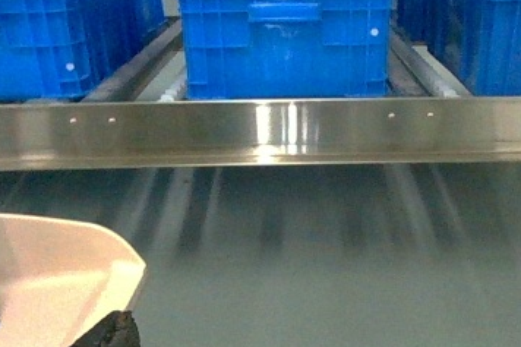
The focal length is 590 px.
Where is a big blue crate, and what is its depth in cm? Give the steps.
Pixel: (274, 32)
Endpoints: (185, 34), (389, 30)
Size in pixels = sqrt((389 - 185)**2 + (34 - 30)**2) = 204 px
Real size ~ 31.8 cm
Distance = focal length * real size / size in pixels = 590 * 31.8 / 204 = 92.0 cm
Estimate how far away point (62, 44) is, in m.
0.93
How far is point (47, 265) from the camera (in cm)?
33.0
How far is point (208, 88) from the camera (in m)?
0.96
